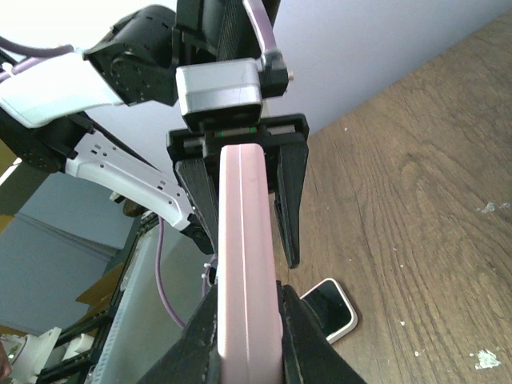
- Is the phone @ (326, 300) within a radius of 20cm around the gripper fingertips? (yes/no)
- no
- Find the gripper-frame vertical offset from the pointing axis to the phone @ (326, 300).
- 23.1cm down
